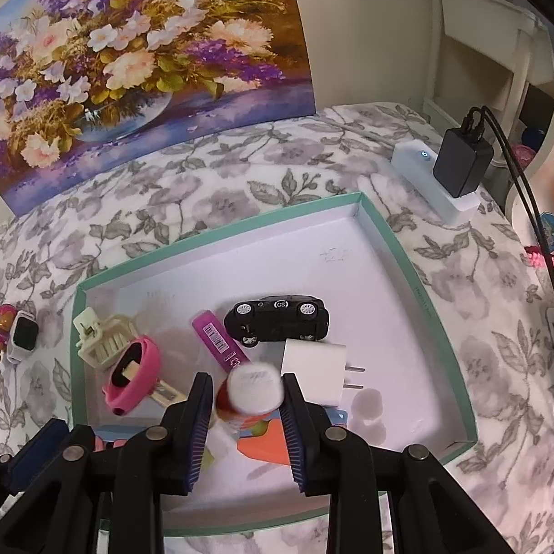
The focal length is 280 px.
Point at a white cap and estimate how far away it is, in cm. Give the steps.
Pixel: (255, 387)
Opposite edges: (228, 392), (282, 384)
Span in pixels = √((282 - 228)² + (392 - 384)²) = 55 px
True span ≈ 2.1 cm
Distance from the camera = focal length · true span / span in pixels = 280 · 2.1 / 55 = 10.7 cm
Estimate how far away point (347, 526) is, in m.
0.045
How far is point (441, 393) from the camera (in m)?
0.166
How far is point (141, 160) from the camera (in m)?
0.372
